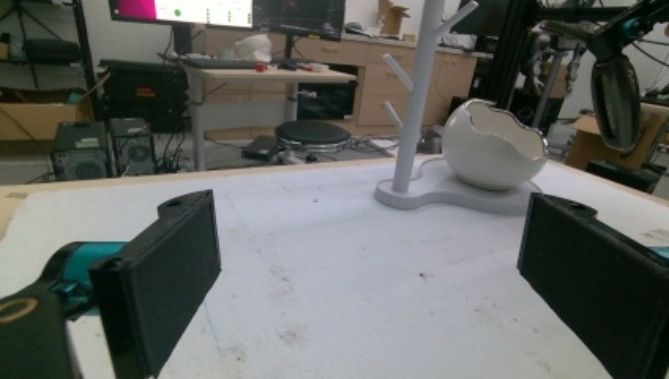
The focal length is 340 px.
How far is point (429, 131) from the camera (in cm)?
357.0
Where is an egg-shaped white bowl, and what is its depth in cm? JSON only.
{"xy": [496, 152], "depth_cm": 41.1}
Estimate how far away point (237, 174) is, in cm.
45.7
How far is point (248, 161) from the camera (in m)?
2.177
